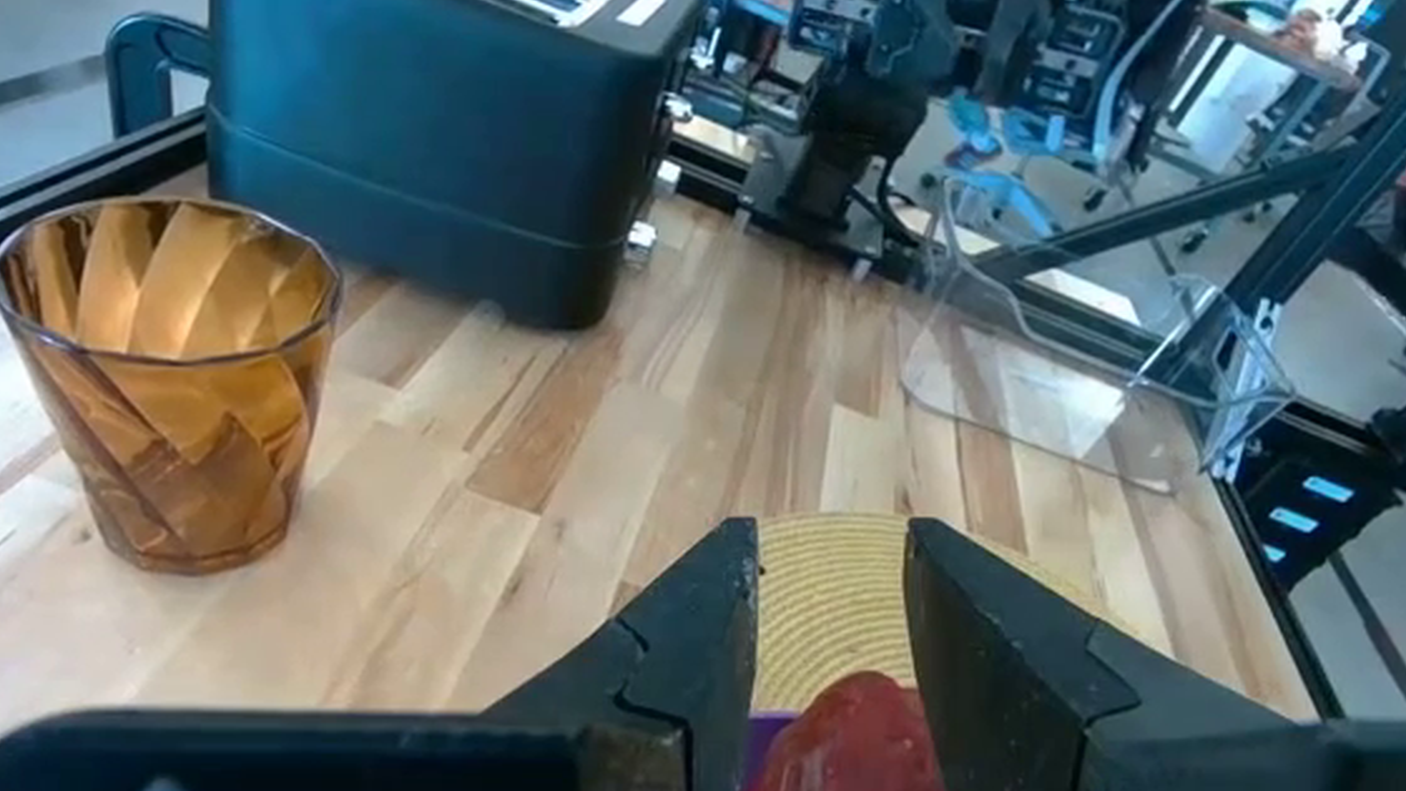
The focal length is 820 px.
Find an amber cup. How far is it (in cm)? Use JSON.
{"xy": [164, 295], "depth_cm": 29.3}
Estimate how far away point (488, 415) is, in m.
0.421
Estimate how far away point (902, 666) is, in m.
0.391
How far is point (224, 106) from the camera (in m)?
0.414
